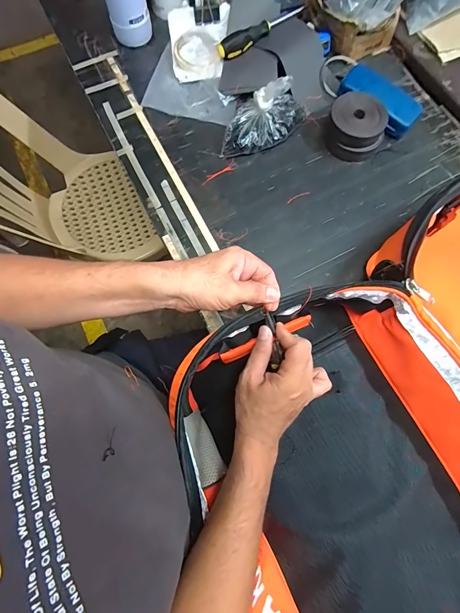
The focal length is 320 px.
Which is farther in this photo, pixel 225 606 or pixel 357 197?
pixel 357 197

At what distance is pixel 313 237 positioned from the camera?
53.9cm

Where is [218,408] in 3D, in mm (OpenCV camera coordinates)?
(-17, 148, 464)

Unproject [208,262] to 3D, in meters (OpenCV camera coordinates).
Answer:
(-0.023, -0.047, 0.336)

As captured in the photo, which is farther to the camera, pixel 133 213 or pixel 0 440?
pixel 133 213

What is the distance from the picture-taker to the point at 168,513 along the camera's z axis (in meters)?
0.300

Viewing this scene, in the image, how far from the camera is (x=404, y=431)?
1.415ft

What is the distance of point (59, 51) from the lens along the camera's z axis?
171.0 cm

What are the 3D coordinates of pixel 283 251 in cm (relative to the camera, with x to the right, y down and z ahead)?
(9.0, -9.2, 53.4)

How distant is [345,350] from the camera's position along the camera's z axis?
457 millimetres

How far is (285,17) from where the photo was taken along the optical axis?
2.066ft

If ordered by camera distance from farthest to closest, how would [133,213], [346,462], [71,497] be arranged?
[133,213], [346,462], [71,497]

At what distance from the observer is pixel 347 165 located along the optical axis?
0.581m

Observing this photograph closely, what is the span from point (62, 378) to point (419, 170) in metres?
0.656

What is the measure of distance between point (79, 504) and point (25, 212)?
0.806 meters

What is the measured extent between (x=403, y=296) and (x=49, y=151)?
38.72 inches

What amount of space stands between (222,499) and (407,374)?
28.3 cm

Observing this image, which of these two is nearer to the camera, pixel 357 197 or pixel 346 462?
pixel 346 462

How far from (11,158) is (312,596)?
1991 mm

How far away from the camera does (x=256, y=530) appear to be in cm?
32.5

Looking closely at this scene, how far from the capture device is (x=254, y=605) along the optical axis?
372 mm

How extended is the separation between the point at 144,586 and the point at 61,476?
0.113m

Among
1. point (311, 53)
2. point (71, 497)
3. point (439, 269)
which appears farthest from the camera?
point (311, 53)
